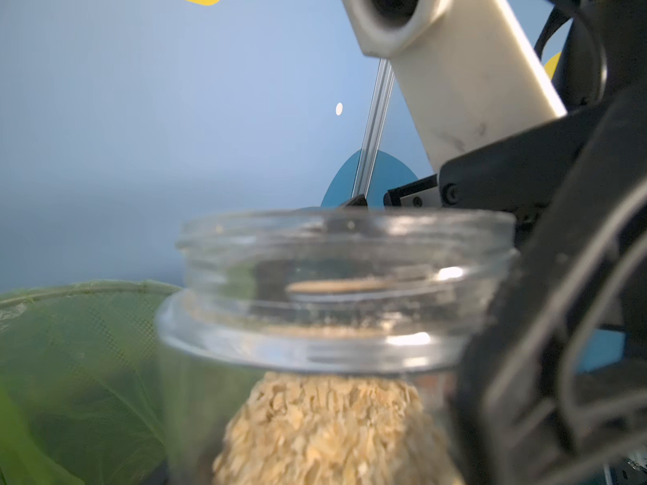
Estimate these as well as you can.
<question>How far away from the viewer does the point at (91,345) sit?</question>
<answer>about 208 millimetres</answer>
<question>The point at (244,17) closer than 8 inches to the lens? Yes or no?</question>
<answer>no</answer>
